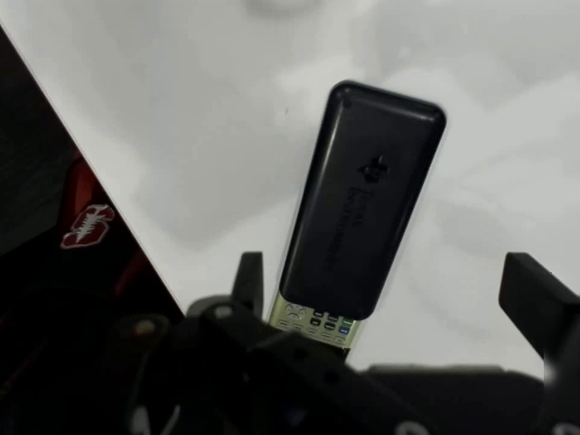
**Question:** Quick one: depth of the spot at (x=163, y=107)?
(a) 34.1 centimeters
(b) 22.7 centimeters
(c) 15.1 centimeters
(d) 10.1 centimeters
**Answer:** (a) 34.1 centimeters

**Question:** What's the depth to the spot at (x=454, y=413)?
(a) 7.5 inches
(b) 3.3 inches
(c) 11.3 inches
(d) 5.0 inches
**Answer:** (b) 3.3 inches

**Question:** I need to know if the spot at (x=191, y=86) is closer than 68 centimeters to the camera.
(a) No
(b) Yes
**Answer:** (b) Yes

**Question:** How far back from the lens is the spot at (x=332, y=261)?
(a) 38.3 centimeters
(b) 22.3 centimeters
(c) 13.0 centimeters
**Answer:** (a) 38.3 centimeters

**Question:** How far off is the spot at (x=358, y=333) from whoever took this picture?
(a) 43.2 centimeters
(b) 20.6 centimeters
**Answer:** (a) 43.2 centimeters

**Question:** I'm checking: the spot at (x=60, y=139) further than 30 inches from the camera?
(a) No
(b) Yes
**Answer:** (b) Yes

